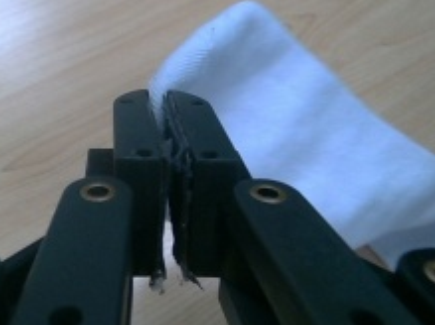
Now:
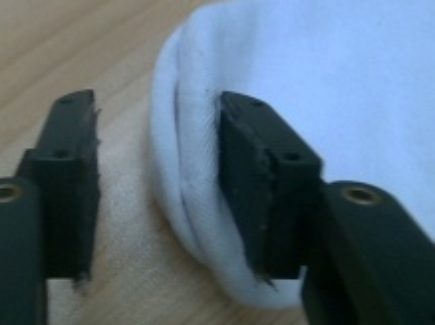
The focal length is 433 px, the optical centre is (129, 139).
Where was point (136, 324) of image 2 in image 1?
out of view
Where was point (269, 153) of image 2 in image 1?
on the gripper
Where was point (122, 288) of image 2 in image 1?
out of view
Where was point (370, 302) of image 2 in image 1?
on the gripper
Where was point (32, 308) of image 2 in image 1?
on the gripper
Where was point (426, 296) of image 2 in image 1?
on the gripper
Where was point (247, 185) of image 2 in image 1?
on the gripper
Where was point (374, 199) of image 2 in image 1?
on the gripper
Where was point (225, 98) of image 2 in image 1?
on the gripper
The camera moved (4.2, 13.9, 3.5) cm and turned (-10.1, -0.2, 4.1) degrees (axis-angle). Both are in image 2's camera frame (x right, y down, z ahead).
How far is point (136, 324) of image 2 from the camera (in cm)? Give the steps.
Same point in image 1: out of view, so can't triangulate
Depth ≈ 10.7 cm
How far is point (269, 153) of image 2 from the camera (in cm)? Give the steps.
Same point in image 1: it moves with the camera, so can't triangulate
Depth ≈ 7.9 cm
